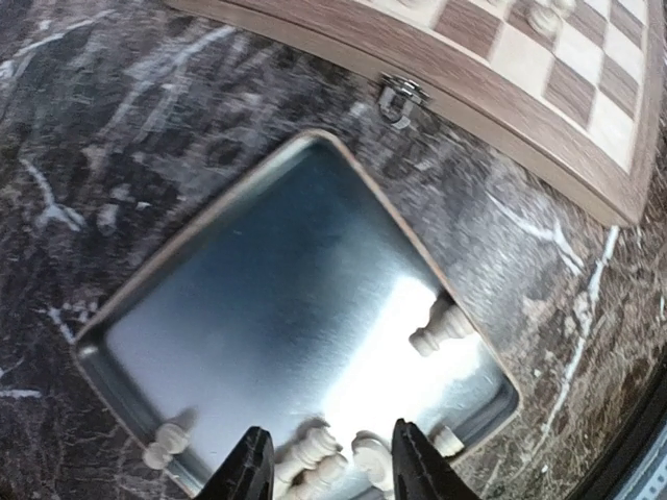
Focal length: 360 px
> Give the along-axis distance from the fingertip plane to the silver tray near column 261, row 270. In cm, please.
Around 7.9 centimeters forward.
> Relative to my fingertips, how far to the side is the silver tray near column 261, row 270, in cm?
Something like 3.1 centimeters to the left.
